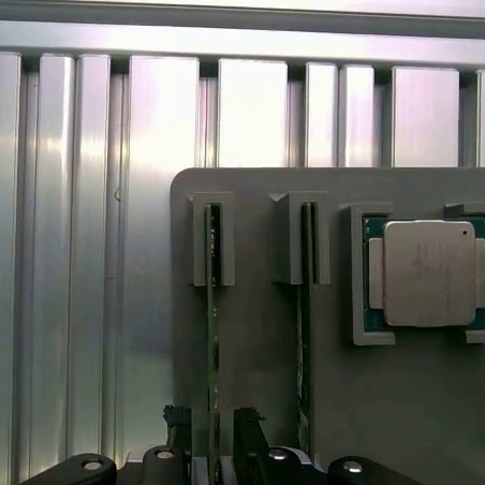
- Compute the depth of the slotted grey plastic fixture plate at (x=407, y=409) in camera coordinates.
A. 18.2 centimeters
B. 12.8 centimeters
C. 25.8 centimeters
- A
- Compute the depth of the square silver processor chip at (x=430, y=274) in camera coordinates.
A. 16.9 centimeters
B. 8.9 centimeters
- A
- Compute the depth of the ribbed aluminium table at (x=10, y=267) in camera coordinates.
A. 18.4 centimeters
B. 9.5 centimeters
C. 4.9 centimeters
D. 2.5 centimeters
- A
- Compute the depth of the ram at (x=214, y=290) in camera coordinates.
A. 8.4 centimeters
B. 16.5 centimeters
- B
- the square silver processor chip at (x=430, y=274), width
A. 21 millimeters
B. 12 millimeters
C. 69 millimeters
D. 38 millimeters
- D
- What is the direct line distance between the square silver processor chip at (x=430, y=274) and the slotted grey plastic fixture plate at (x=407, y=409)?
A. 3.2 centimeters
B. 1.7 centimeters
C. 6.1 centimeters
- C
